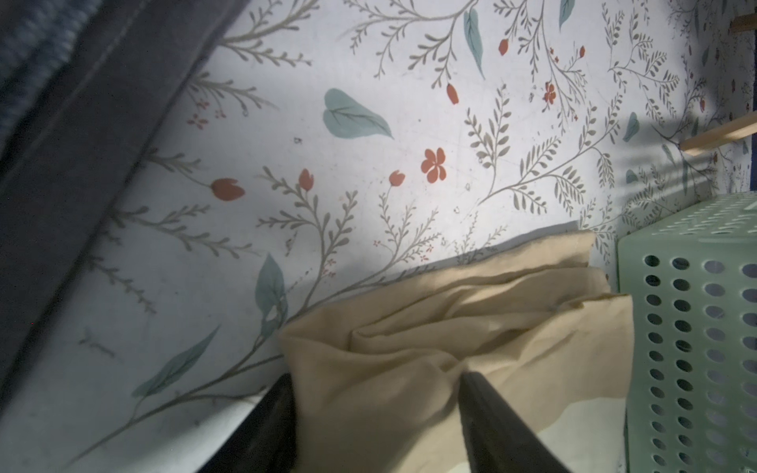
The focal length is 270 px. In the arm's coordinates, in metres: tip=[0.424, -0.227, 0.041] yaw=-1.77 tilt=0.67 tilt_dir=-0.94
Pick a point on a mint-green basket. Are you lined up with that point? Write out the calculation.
Mint-green basket: pixel (687, 261)
Where the gripper would land if lowered straight down: (352, 358)
Gap right in the image ~ 0.234 m
Gap up in the image ~ 0.032 m
Image right, in the arm's axes = (cos(yaw), sin(yaw)) = (cos(-1.77), sin(-1.77)) = (-0.198, -0.980)
Image up, in the arm's axes = (-sin(yaw), cos(yaw)) = (0.980, -0.198)
Move = gap right * image right + gap up * image up = 0.234 * (-0.198, -0.980) + 0.032 * (0.980, -0.198) = (-0.015, -0.236) m
Target = tip + move = (0.424, -0.227) + (-0.015, -0.236) = (0.409, -0.463) m
Distance to move = sqrt((-0.015)**2 + (-0.236)**2) = 0.236 m
Lined up (within 0.02 m)? 0.236 >= 0.02, so no
